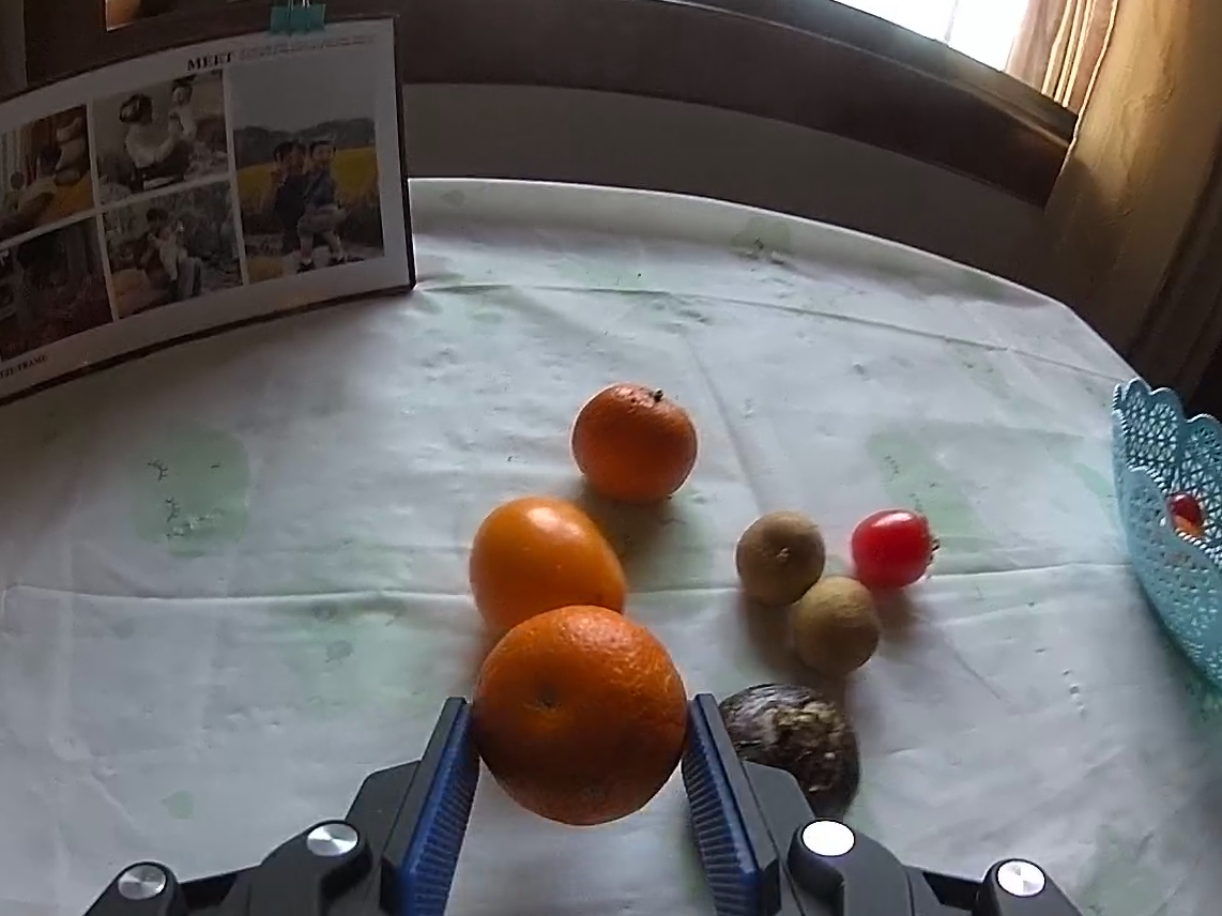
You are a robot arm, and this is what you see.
After a left-right flip of the image, is the dark brown wrinkled fruit located at 779,726 to the left or right of the orange located at 577,697? left
Splitting the image with a vertical line between the orange located at 577,697 and the dark brown wrinkled fruit located at 779,726, is the orange located at 577,697 in the left or right part? left
